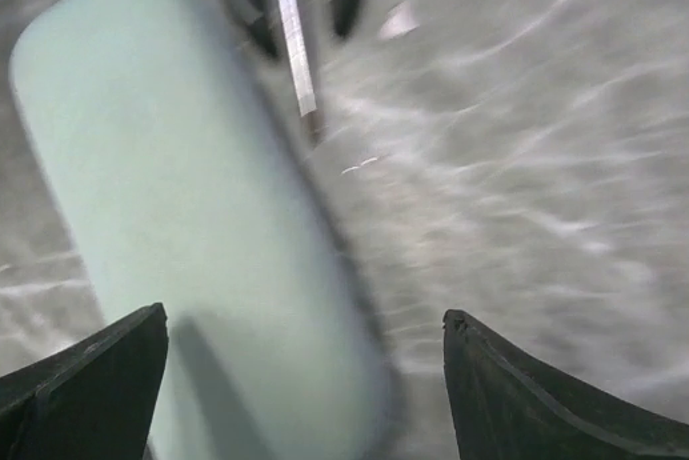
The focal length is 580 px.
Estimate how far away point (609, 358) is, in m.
0.19
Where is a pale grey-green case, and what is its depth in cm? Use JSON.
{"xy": [165, 159], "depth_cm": 18.2}
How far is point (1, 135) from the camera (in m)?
0.26
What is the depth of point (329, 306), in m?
0.18
